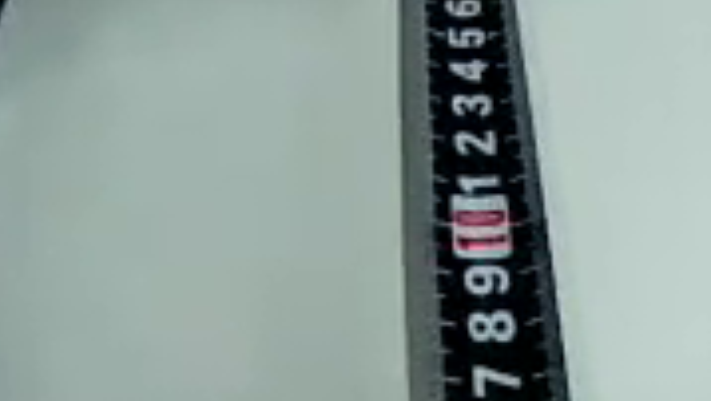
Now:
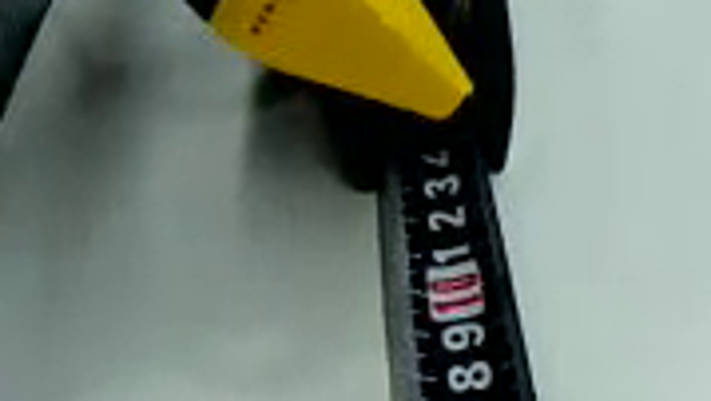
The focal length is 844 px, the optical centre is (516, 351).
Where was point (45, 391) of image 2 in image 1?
[106, 29]
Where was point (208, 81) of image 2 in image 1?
out of view
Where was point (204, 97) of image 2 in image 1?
out of view
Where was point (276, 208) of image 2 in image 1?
out of view
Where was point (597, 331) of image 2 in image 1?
out of view
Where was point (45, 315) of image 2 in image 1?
out of view
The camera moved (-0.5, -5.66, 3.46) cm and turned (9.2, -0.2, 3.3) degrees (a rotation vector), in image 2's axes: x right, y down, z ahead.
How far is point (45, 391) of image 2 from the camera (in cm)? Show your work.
In image 1: (106, 29)
Lens distortion: too large to triangulate
Depth by eye ≈ 17.2 cm
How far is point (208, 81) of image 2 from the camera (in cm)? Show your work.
In image 1: out of view, so can't triangulate
Depth by eye ≈ 22.6 cm
